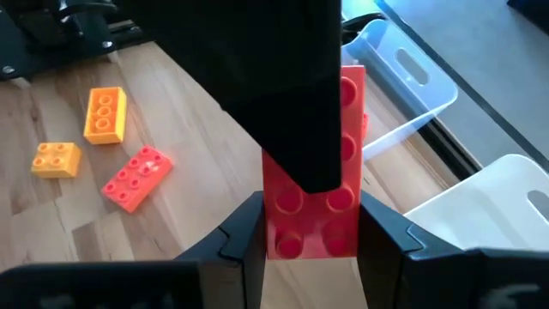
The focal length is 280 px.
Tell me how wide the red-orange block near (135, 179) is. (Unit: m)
Best guess: 0.036m.
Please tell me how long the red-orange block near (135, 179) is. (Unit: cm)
Estimated 6.5cm.
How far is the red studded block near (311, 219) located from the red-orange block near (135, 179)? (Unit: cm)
About 24.7cm apart.
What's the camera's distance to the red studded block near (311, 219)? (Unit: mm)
About 90mm.
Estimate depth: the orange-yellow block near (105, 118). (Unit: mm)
308mm or so.
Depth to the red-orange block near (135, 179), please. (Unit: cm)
That's 28.1cm.
